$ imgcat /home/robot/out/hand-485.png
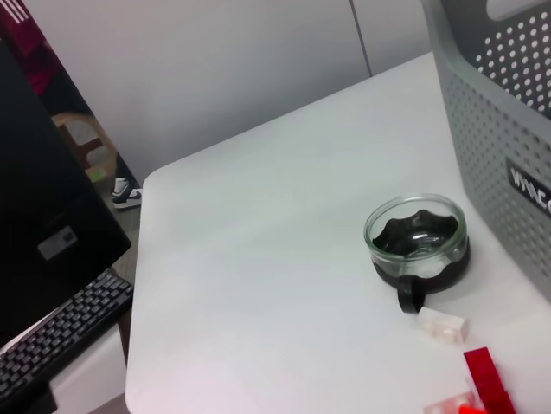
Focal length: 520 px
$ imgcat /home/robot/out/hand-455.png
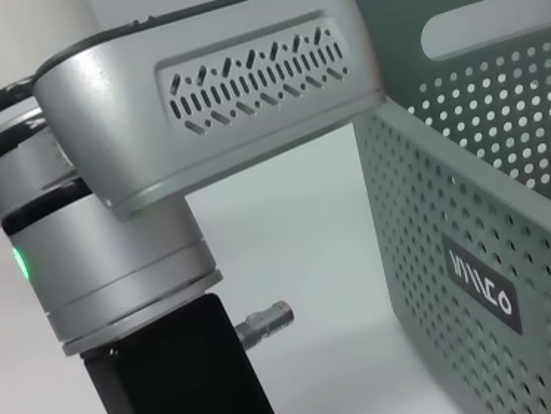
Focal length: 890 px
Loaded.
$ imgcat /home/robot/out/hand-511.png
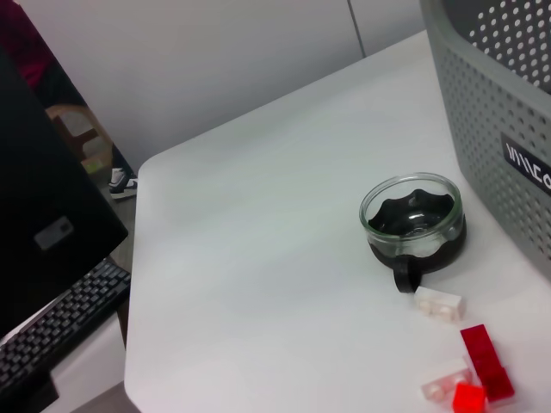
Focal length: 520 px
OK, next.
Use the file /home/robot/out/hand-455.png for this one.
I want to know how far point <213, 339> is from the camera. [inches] 10.9 in
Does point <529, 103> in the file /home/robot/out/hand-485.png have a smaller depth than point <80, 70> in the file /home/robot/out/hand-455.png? no
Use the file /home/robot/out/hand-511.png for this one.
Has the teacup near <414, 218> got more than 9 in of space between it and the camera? yes
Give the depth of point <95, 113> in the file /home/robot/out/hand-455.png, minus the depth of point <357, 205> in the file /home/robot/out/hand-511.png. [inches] -9.6 in
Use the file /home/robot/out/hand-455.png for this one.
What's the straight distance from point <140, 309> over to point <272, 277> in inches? 12.4 in
